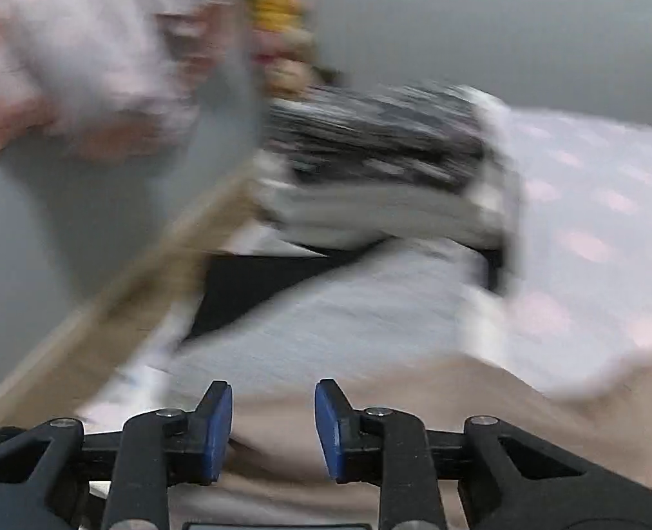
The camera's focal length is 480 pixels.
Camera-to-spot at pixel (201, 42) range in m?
The scene depth at the spot at pixel (201, 42) is 1.50 m.
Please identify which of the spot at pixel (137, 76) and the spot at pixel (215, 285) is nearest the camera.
Comparing how far the spot at pixel (137, 76) and the spot at pixel (215, 285) are from the camera, the nearer is the spot at pixel (215, 285).
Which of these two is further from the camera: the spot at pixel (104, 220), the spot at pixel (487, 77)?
In this photo, of the spot at pixel (104, 220) and the spot at pixel (487, 77), the more distant one is the spot at pixel (487, 77).
